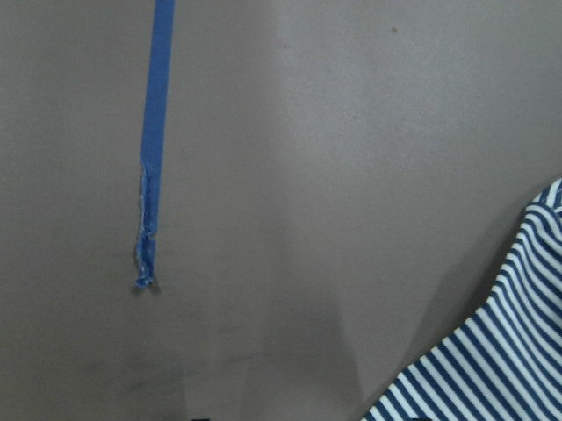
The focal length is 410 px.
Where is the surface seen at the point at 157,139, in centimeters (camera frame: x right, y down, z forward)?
(-5.7, -3.4, 19.0)

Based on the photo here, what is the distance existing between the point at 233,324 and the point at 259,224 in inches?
1.76

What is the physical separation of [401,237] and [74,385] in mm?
153

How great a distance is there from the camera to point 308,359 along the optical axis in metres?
0.174

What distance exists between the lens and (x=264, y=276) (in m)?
0.180

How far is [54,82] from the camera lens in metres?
0.191

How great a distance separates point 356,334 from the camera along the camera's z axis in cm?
17.8

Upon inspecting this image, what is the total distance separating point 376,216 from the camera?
192mm

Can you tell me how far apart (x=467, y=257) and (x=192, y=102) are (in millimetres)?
150

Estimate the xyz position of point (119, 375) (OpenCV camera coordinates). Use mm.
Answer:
(-65, 66, 164)

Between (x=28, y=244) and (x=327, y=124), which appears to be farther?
(x=327, y=124)

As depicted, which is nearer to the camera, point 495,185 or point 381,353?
point 381,353

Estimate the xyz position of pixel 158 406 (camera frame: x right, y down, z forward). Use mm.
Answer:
(-49, 78, 163)

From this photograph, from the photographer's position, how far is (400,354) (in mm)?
178

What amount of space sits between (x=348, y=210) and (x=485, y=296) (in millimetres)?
75

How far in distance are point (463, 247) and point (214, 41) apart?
0.518 ft

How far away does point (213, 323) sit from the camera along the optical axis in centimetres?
17.3

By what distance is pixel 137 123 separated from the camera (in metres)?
0.191

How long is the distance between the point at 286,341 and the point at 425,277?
7.0 cm

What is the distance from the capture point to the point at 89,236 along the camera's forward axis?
17.6 centimetres
